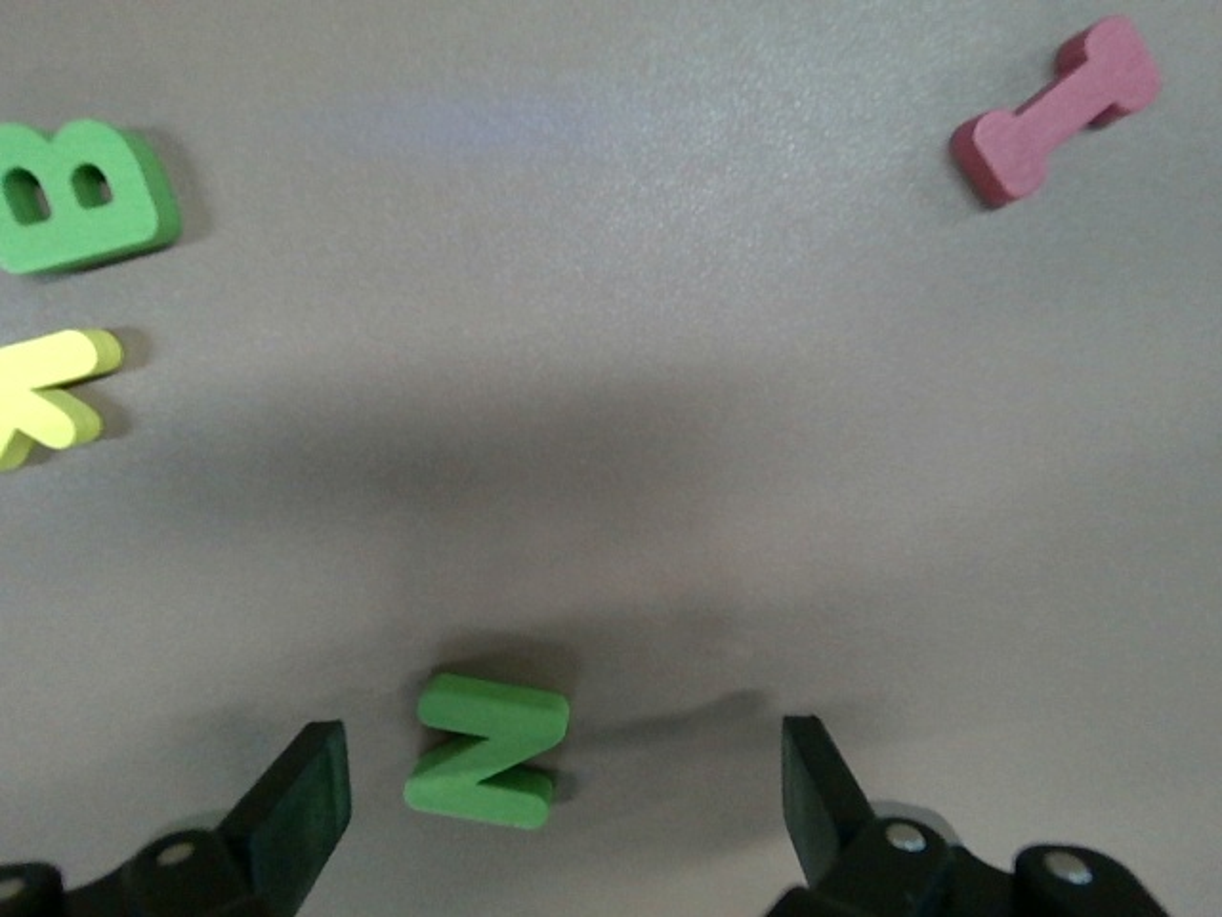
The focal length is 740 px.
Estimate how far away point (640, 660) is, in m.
0.16
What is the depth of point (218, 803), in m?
0.17
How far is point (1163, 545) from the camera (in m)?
0.15
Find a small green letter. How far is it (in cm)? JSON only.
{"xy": [86, 195], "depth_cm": 13.5}
